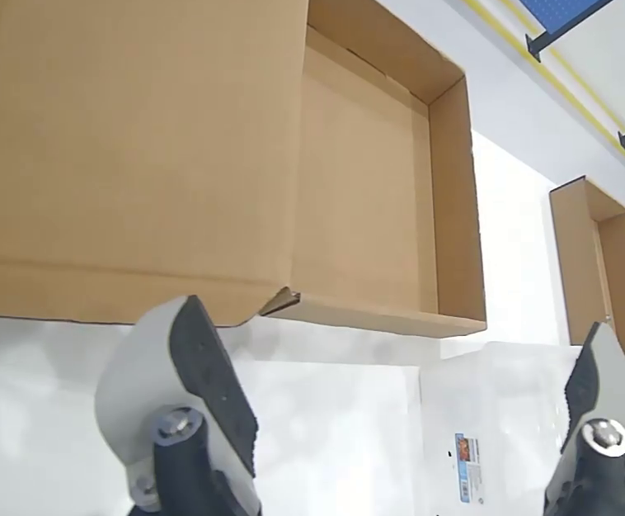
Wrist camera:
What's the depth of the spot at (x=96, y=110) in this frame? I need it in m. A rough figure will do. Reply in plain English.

In this image, the depth of the spot at (x=96, y=110) is roughly 0.30 meters.

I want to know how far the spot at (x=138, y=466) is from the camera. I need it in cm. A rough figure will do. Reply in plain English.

The range from the camera to the spot at (x=138, y=466) is 8 centimeters.

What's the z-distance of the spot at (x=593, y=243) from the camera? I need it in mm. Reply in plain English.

The camera is separated from the spot at (x=593, y=243) by 576 millimeters.

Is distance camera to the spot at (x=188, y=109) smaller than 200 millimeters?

no

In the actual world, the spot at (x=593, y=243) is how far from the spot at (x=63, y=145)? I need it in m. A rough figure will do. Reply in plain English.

A string stretched from the spot at (x=593, y=243) to the spot at (x=63, y=145) would measure 0.68 meters.

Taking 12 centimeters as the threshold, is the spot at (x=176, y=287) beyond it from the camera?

yes

